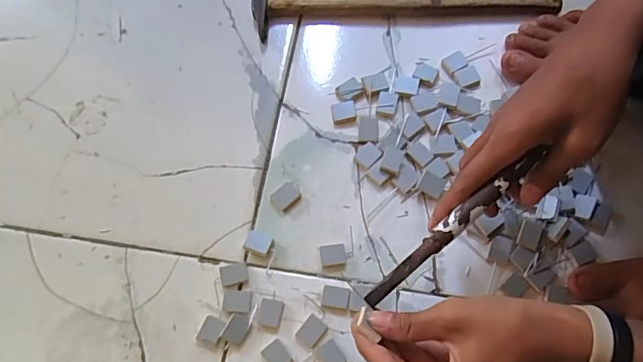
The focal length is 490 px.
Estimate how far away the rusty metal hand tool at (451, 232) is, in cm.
36.0
